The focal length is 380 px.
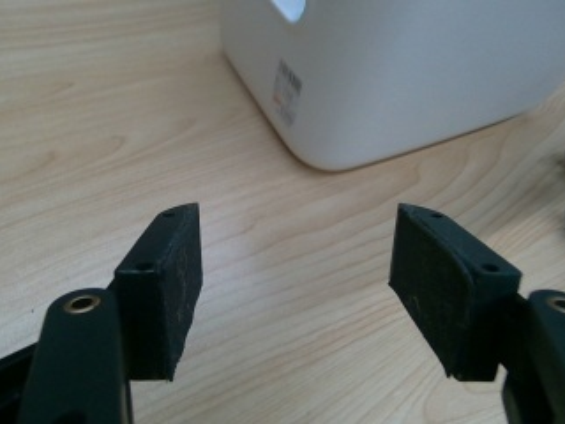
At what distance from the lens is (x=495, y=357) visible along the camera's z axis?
0.075 metres

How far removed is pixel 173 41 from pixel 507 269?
311 millimetres

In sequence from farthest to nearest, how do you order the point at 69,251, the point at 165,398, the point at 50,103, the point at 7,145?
the point at 50,103 → the point at 7,145 → the point at 69,251 → the point at 165,398

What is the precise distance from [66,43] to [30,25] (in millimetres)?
35

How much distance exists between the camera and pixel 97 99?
0.853 ft

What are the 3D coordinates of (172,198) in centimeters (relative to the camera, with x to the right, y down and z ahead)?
(-6.7, -0.8, 22.8)

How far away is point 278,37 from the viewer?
21.4cm

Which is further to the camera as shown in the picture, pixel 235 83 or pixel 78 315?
pixel 235 83

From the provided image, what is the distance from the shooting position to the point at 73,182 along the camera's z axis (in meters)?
0.221

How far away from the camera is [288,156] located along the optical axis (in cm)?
26.5

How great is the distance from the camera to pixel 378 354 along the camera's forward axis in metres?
0.201

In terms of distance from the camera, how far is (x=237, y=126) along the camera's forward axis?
272 mm

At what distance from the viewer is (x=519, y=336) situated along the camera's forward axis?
69 mm

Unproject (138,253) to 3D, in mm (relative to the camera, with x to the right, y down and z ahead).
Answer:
(-29, 8, 76)

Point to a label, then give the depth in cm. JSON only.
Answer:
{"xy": [286, 90], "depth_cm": 22.6}

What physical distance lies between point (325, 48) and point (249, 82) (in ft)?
0.316

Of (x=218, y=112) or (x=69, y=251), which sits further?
(x=218, y=112)

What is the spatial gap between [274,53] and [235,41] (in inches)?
2.34
